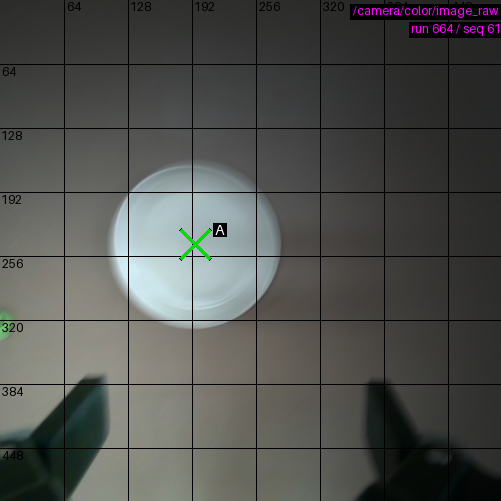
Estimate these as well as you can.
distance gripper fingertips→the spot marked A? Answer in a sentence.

I'd put it at 39.2 cm.

